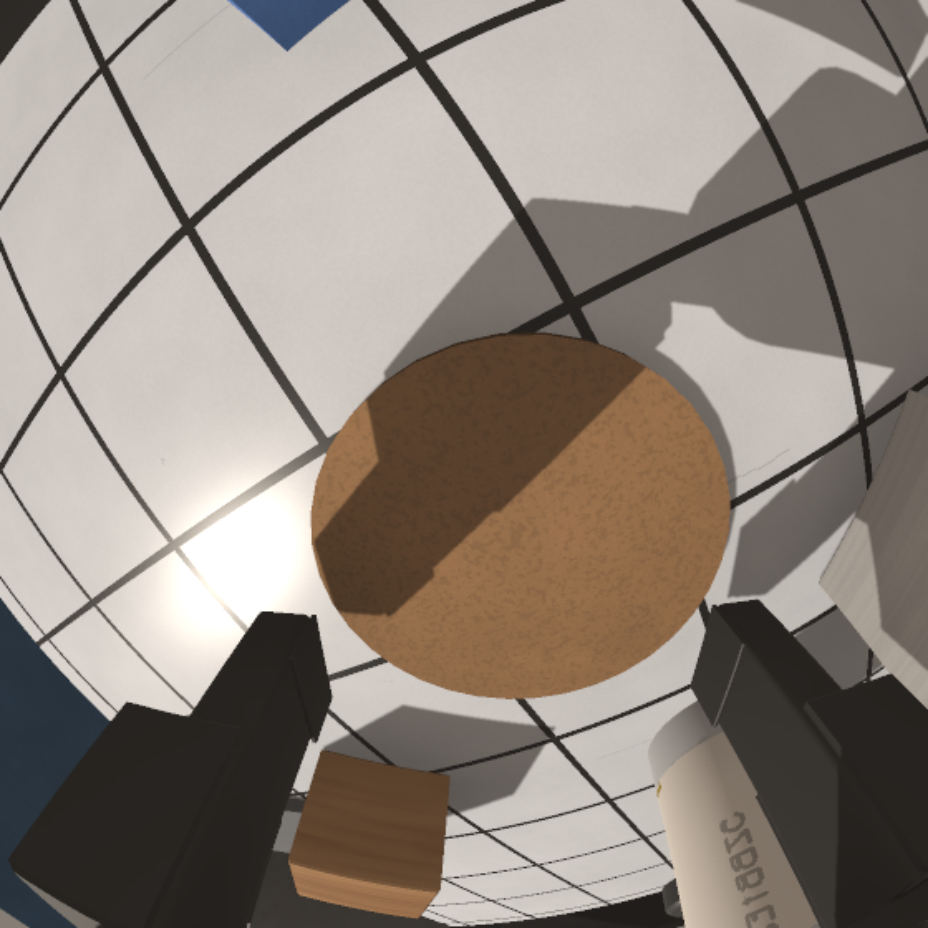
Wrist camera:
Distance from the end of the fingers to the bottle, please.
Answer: 0.076 meters.
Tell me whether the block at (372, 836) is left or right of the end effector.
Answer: Left, as far as I can tell.
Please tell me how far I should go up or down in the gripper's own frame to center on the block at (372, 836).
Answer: Approximately 0.075 meters down.
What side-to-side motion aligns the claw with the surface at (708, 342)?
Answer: Something like 0.036 meters to the right.
